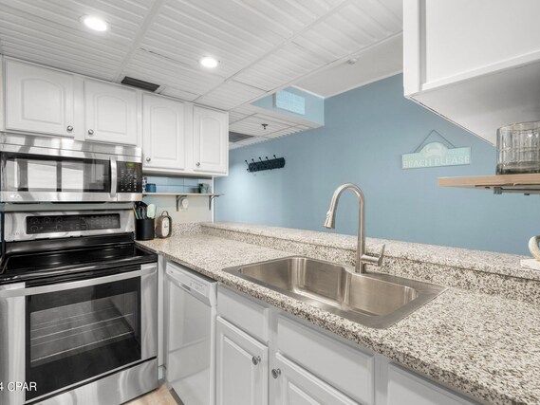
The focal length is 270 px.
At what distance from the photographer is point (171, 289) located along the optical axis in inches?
68.1

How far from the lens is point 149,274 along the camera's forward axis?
5.92ft

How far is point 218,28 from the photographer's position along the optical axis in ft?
5.07

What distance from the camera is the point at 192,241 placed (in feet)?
7.30

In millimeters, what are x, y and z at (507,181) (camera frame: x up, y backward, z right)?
(39, -504, 444)

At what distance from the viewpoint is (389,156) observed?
2.86m

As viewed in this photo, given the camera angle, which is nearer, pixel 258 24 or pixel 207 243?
pixel 258 24

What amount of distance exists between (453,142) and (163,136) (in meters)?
2.58

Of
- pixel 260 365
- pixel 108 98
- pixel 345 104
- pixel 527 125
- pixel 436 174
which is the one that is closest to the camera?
pixel 527 125

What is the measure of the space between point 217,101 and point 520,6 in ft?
7.72

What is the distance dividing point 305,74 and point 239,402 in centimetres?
210

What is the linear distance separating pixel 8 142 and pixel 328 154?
298 centimetres

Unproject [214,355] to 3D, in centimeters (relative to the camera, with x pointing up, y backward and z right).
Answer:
(-74, -131, -27)

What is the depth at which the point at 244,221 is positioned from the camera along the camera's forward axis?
5.00m

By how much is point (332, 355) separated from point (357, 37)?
173 cm

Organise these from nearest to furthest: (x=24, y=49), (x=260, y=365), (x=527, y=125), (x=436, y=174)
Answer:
1. (x=527, y=125)
2. (x=260, y=365)
3. (x=24, y=49)
4. (x=436, y=174)

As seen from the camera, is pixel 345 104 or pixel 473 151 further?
pixel 345 104

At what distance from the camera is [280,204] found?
13.8 ft

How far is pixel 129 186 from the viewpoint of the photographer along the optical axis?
83.3 inches

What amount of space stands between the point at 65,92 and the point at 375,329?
2.37 metres

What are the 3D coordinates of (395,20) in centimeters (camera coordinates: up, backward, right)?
(102, -151, 70)

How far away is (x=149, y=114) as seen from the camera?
2.29 meters

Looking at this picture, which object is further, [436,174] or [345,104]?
[345,104]
